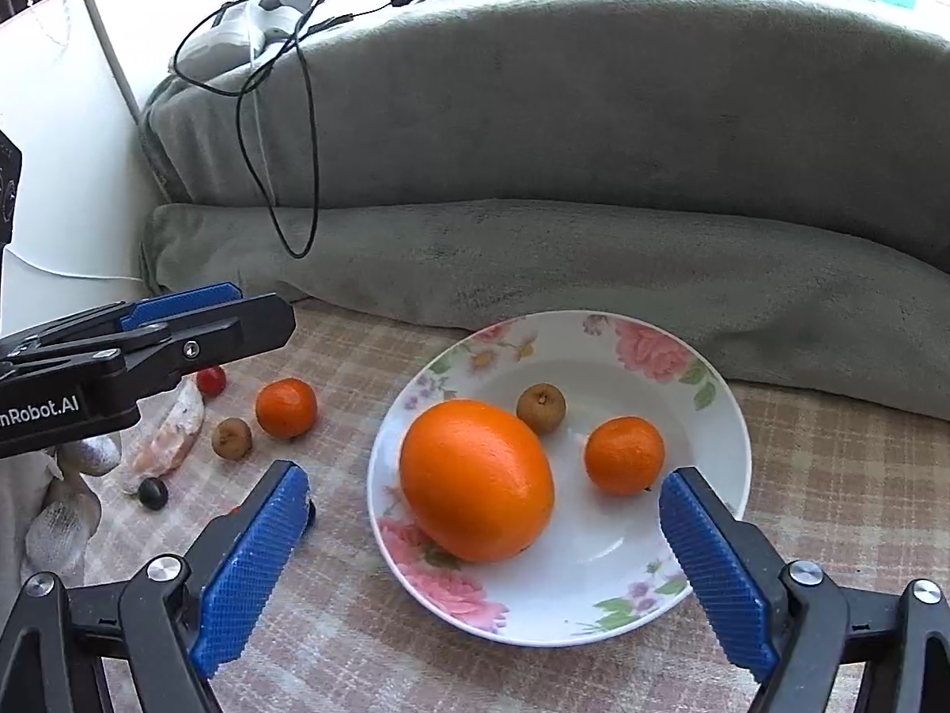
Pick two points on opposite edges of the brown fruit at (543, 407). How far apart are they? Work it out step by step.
Actual size ≈ 2.6 cm
Edge pixels: (524, 390), (561, 424)
Apparent size = √((561 − 524)² + (424 − 390)²) = 50 px
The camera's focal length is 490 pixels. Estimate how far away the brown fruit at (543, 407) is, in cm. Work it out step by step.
Distance = focal length × actual size ÷ apparent size = 490 × 2.6 ÷ 50 = 25.5 cm
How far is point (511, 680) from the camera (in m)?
0.172
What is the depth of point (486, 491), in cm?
17.8
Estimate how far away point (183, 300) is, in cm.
19.1
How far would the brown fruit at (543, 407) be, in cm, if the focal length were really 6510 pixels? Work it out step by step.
Distance = focal length × actual size ÷ apparent size = 6510 × 2.6 ÷ 50 = 338.5 cm
